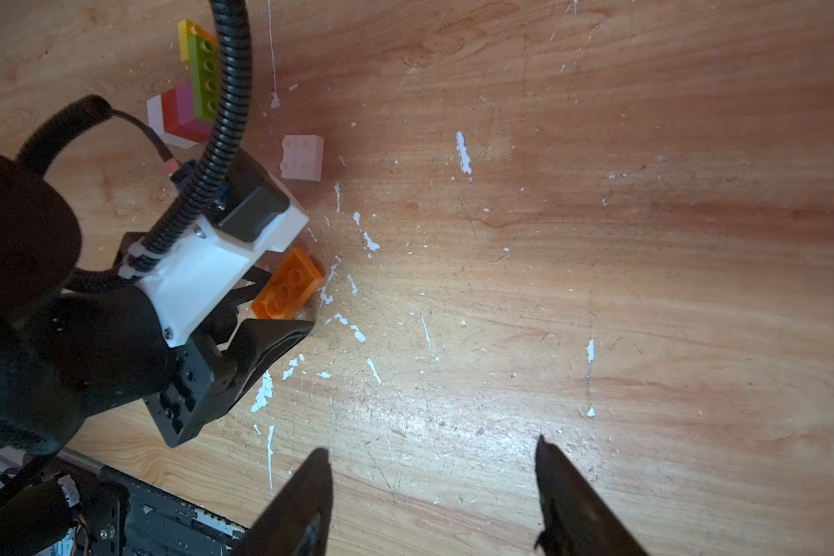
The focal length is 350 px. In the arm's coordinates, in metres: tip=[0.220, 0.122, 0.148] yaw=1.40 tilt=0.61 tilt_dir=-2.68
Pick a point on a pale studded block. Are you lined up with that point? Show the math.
Pale studded block: pixel (302, 157)
Where the gripper would land if it went straight down: (518, 355)
Offset right in the image ≈ -0.169 m
Offset up in the image ≈ 0.132 m
Image right, in the arm's axes = (cos(yaw), sin(yaw)) = (cos(1.40), sin(1.40)) = (0.170, 0.985)
Image up, in the arm's axes = (-sin(yaw), cos(yaw)) = (-0.985, 0.170)
Move = offset right × image right + offset up × image up = -0.169 × (0.170, 0.985) + 0.132 × (-0.985, 0.170) = (-0.159, -0.144) m
New position = tip + move = (0.220, 0.122) + (-0.159, -0.144) = (0.061, -0.022) m
Distance to move = √((-0.159)² + (-0.144)²) = 0.215 m
Lined up (within 0.02 m)? 0.215 ≥ 0.02, so no
